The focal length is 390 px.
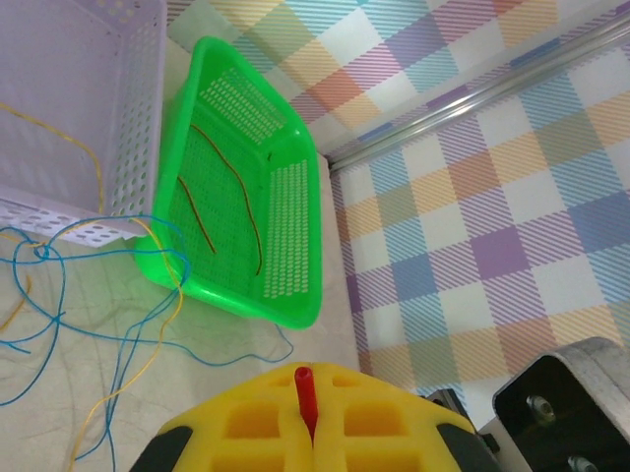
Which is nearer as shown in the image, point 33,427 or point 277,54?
point 33,427

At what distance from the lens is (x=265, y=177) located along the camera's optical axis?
67.5 centimetres

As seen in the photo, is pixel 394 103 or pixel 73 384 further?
pixel 394 103

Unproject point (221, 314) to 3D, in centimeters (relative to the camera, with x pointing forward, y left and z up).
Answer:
(50.6, 11.4, -10.1)

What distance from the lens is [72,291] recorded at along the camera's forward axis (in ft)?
1.181

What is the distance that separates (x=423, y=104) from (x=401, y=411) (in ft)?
2.877

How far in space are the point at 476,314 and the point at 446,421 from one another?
29.26 inches

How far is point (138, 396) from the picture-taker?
1.244ft

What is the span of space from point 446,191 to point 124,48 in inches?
25.52

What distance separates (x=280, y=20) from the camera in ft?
2.023

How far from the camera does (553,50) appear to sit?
29.02 inches

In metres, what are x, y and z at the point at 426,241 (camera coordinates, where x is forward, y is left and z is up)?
(0.829, -0.252, -0.009)

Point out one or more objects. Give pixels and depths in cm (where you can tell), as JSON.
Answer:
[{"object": "orange-yellow cable", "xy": [148, 364]}, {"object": "green basket", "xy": [295, 226], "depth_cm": 59.9}]

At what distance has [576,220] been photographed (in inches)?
26.72

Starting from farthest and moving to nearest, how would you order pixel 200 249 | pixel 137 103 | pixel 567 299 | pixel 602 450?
pixel 567 299, pixel 200 249, pixel 137 103, pixel 602 450

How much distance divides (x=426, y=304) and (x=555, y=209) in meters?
0.297

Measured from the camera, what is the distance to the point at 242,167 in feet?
2.091

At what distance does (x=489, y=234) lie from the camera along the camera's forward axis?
0.759 m
